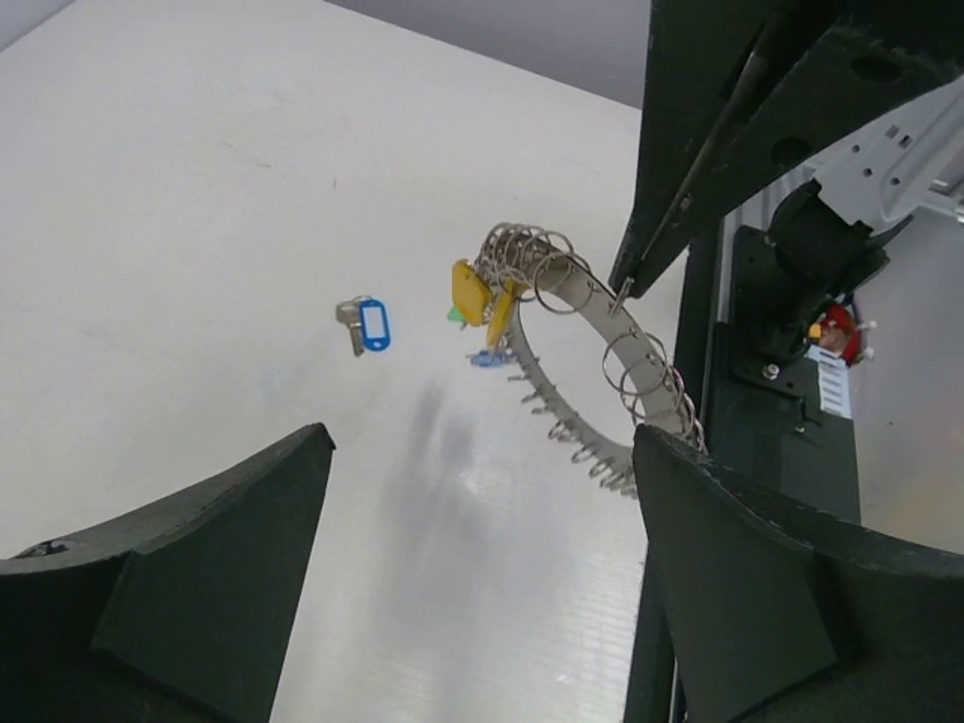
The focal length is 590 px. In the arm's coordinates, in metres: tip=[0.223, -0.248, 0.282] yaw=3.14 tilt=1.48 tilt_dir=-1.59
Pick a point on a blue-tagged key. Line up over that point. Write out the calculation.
Blue-tagged key: at (377, 338)
Spot straight below the gripper: (405, 633)
Offset right in the image: about -0.039 m
Offset up in the image: about 0.218 m
Image right, in the arm's axes = (cos(yaw), sin(yaw)) = (cos(3.14), sin(3.14)) = (-1.000, 0.002)
Image up, in the arm's axes = (-sin(yaw), cos(yaw)) = (-0.002, -1.000)
Move = offset right * image right + offset up * image up = -0.039 * (-1.000, 0.002) + 0.218 * (-0.002, -1.000) = (0.039, -0.218) m
New position = tip + move = (0.223, -0.248) + (0.039, -0.218) = (0.262, -0.466) m
Length of the move = sqrt(0.039^2 + (-0.218)^2) = 0.221 m
Already lined up (within 0.02 m)? 0.221 >= 0.02, so no
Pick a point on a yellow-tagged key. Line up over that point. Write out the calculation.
Yellow-tagged key: at (470, 292)
Spot straight below the gripper: (405, 633)
Offset right in the image: about 0.006 m
Offset up in the image: about 0.100 m
Image right, in the arm's axes = (cos(yaw), sin(yaw)) = (cos(3.14), sin(3.14)) = (-1.000, 0.002)
Image up, in the arm's axes = (-sin(yaw), cos(yaw)) = (-0.002, -1.000)
Move = offset right * image right + offset up * image up = 0.006 * (-1.000, 0.002) + 0.100 * (-0.002, -1.000) = (-0.006, -0.100) m
New position = tip + move = (0.223, -0.248) + (-0.006, -0.100) = (0.217, -0.348) m
Length of the move = sqrt((-0.006)^2 + (-0.100)^2) = 0.100 m
Already lined up (within 0.02 m)? 0.100 >= 0.02, so no
